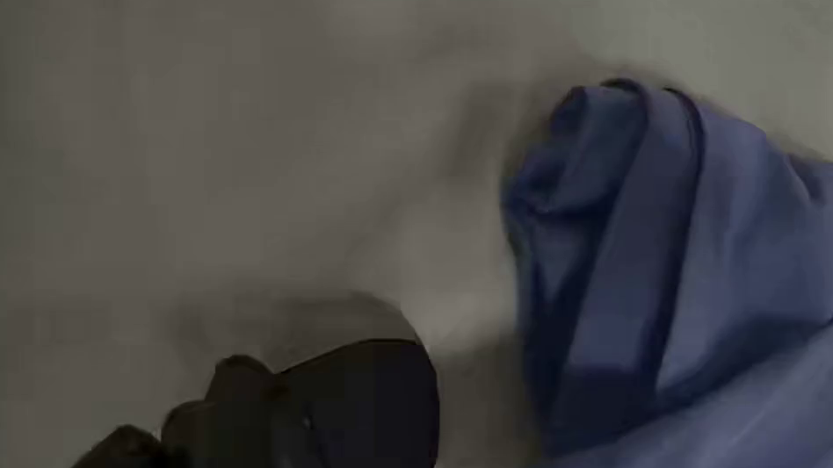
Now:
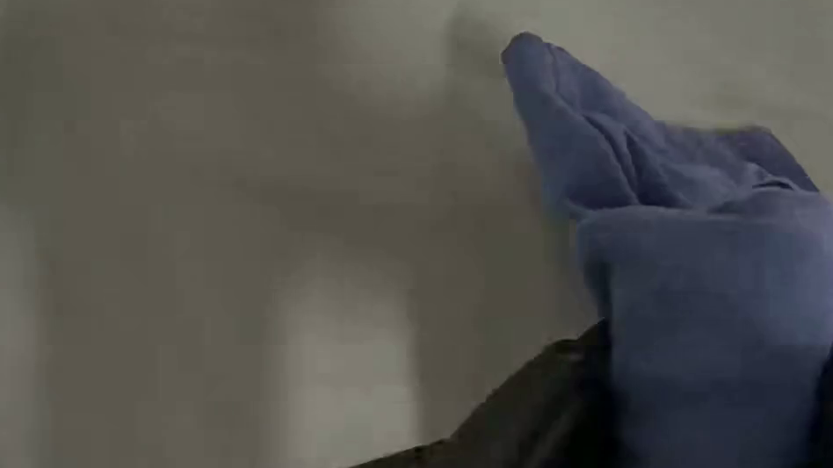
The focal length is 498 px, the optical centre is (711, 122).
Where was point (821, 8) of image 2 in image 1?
out of view
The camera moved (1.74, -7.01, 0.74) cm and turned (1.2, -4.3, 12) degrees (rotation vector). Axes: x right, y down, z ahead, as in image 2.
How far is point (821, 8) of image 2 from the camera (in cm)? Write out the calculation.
In image 1: out of view, so can't triangulate
Estimated depth ≈ 33.2 cm
